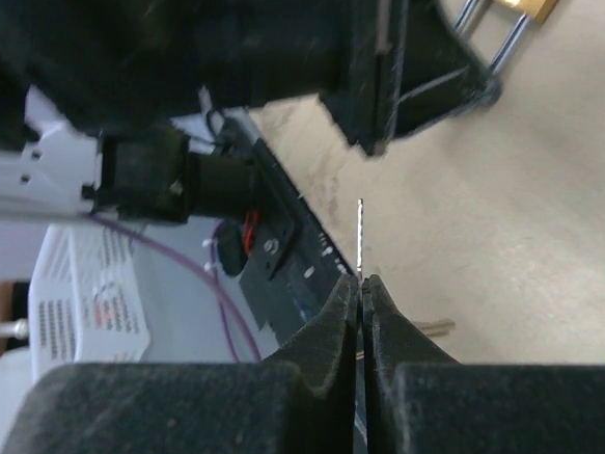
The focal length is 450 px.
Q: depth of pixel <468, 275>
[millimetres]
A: It's roughly 254 mm from the lens.
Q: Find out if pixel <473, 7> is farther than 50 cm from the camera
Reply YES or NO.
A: NO
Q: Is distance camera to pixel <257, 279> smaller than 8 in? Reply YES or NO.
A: NO
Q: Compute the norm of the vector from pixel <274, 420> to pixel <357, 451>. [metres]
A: Approximately 0.061 m.
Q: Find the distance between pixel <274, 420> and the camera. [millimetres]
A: It's about 33 mm away.
